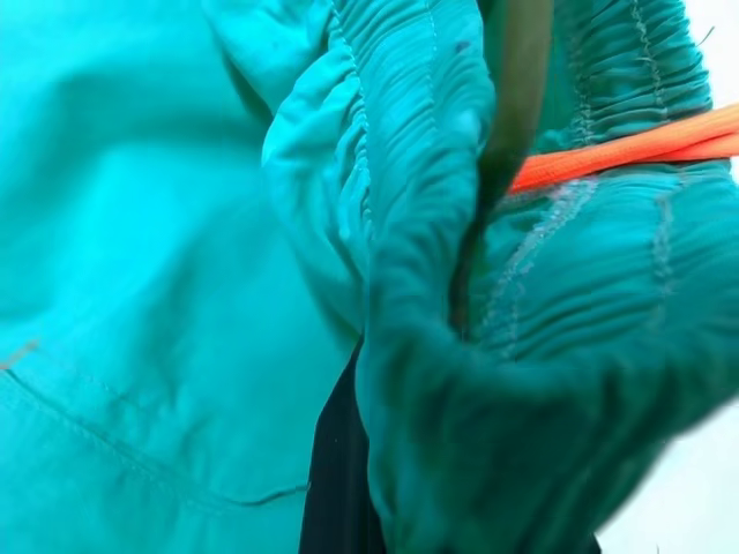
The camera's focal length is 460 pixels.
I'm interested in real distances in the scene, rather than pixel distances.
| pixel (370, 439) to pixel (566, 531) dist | 3.1 centimeters. |
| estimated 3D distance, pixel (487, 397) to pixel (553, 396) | 1.6 centimeters. |
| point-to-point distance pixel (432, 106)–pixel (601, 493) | 6.9 centimeters. |
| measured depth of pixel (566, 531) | 6.3 centimeters. |
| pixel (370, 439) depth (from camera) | 6.1 centimeters. |
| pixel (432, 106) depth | 7.4 centimeters. |
